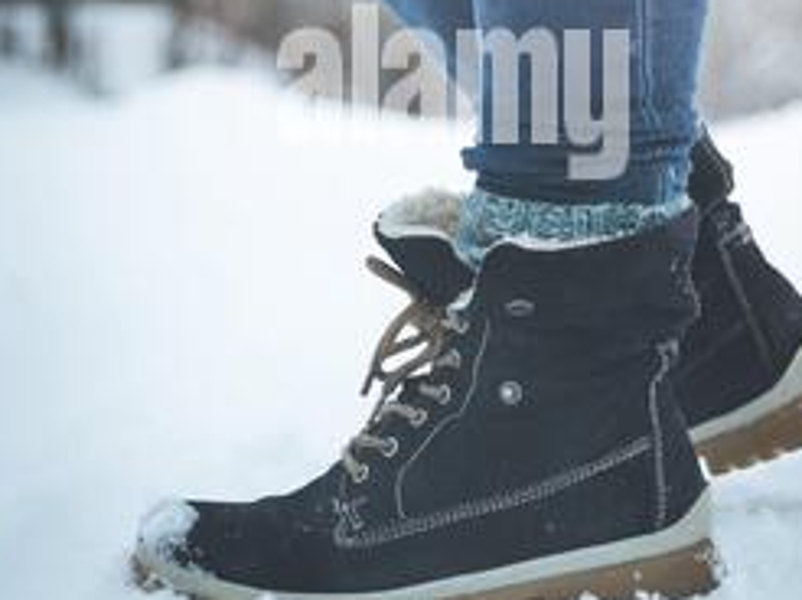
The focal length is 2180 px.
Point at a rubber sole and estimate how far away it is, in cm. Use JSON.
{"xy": [487, 588], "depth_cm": 104.1}
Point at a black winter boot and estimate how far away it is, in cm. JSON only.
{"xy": [484, 448], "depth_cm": 104.9}
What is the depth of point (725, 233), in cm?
118.5
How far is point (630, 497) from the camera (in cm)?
104.9
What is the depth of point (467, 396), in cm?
105.1
